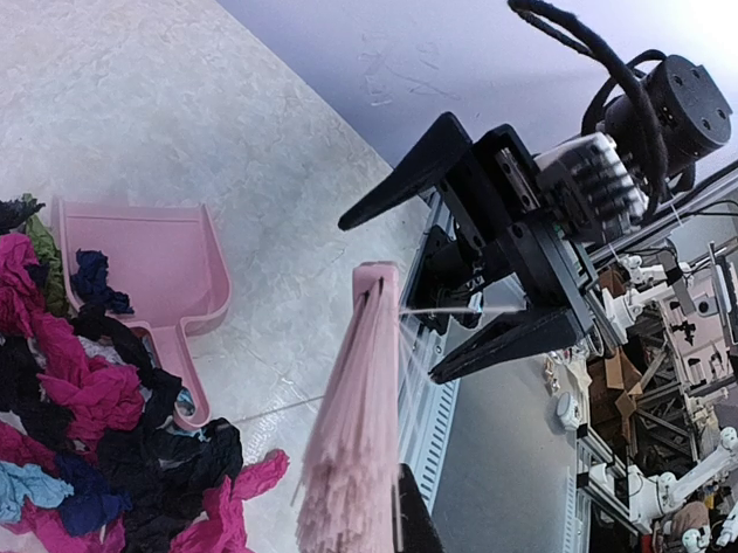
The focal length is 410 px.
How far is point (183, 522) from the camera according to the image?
0.729 feet

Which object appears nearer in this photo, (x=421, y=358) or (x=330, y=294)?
(x=330, y=294)

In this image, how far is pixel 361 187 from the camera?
58.3 cm

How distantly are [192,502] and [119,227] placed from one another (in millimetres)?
226

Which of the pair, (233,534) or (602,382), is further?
(602,382)

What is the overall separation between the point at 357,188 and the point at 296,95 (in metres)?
0.177

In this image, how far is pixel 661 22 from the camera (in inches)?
17.28

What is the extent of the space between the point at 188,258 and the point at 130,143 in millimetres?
138

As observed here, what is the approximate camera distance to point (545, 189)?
0.520 ft

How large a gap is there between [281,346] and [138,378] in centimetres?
16.0

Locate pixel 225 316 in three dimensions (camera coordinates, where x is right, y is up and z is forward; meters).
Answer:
(-0.122, -0.034, 0.335)

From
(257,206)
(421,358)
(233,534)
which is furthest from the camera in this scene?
(421,358)

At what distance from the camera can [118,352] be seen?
23.0 cm

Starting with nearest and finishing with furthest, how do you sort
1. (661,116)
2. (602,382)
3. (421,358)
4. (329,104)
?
(661,116)
(421,358)
(329,104)
(602,382)

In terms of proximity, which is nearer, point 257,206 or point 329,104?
point 257,206

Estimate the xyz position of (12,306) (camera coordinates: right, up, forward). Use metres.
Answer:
(-0.218, -0.019, 0.186)

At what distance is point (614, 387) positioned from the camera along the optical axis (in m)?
2.648

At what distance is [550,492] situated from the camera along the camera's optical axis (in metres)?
0.568

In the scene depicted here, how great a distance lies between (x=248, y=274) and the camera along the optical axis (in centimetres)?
38.2

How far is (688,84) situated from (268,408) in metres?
0.380

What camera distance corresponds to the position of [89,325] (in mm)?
224

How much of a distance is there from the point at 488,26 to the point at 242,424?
62.6 cm

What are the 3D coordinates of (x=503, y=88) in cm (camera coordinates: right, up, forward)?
(21.7, 30.5, 59.9)
